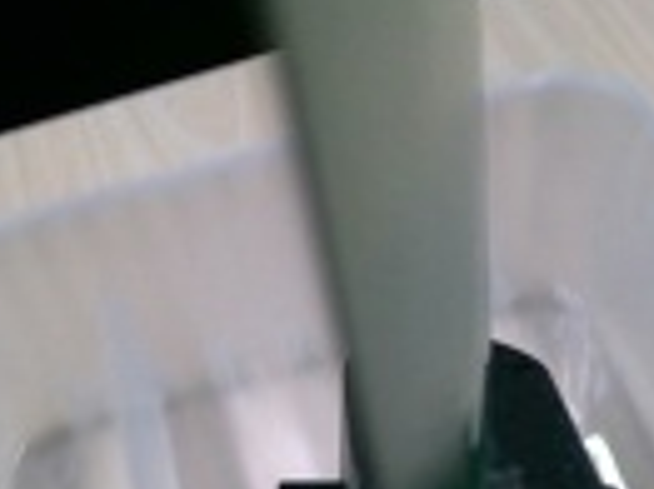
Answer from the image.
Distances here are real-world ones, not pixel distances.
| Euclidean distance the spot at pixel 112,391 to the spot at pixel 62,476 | 3 centimeters |
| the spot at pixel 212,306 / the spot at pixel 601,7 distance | 26 centimeters |
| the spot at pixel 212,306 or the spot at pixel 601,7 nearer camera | The spot at pixel 212,306 |
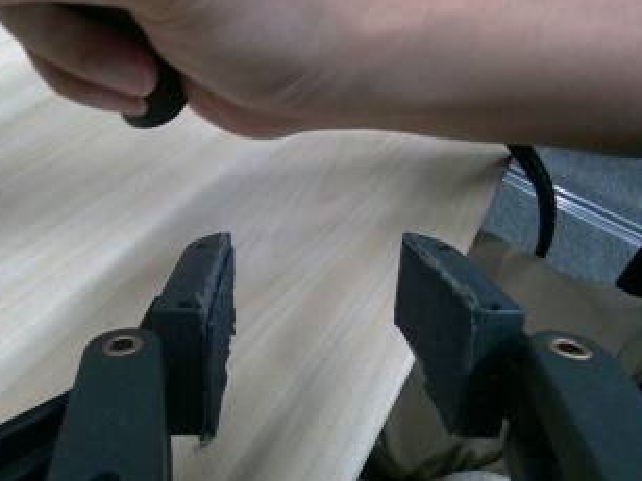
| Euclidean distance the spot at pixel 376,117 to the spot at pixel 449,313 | 8 centimeters |
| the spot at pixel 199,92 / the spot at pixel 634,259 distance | 44 centimeters |
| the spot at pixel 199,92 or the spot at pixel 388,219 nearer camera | The spot at pixel 199,92 |
